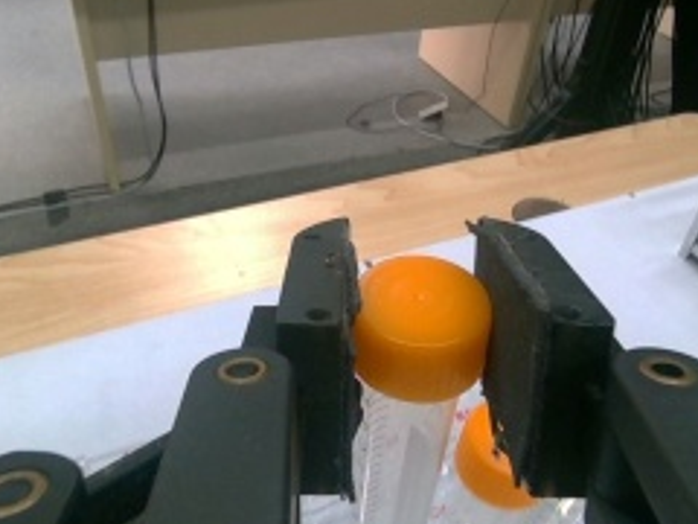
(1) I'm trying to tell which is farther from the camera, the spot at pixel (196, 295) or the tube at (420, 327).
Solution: The spot at pixel (196, 295)
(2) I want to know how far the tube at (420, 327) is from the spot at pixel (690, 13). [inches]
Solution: 57.5 inches
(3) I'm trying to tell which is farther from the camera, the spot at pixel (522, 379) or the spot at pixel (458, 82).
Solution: The spot at pixel (458, 82)
